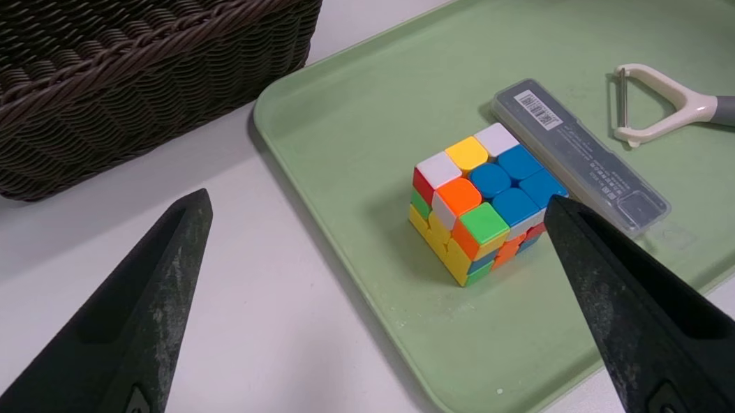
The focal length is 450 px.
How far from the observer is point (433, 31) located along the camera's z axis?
1.209ft

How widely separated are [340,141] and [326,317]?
0.12 m

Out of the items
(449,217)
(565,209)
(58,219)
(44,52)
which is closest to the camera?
(565,209)

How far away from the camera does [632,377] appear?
0.285 feet

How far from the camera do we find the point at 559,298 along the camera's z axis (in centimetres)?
25.4

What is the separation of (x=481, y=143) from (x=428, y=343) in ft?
0.36

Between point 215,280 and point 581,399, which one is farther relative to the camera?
point 215,280

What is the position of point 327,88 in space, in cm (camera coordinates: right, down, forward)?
(-3.1, -8.8, 33.9)

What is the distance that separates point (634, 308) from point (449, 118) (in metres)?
0.25

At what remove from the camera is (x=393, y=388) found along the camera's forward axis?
0.764 ft

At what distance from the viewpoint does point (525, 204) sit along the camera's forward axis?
0.22m

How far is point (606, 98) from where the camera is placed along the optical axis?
0.33m

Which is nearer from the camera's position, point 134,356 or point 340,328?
point 134,356

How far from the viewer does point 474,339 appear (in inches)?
9.58

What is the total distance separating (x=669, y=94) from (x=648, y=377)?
0.986 feet

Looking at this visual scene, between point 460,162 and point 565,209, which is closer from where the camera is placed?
point 565,209

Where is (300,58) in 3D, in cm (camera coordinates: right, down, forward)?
(-5.0, -10.9, 33.4)

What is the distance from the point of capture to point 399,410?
0.23 m

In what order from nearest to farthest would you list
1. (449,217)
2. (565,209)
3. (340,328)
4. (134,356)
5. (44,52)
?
(134,356), (565,209), (449,217), (340,328), (44,52)

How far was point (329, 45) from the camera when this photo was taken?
369 mm

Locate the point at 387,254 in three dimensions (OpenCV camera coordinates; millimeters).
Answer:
(12, 29, 270)

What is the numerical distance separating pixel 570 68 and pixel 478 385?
24.2 centimetres

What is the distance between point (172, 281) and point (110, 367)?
27mm
